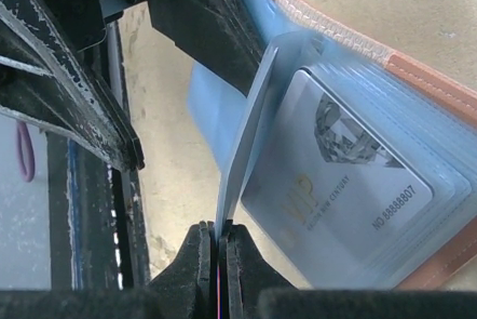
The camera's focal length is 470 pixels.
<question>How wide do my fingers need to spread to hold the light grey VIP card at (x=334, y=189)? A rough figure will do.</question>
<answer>5 cm</answer>
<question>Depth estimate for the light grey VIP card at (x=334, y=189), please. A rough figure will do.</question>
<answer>15 cm</answer>
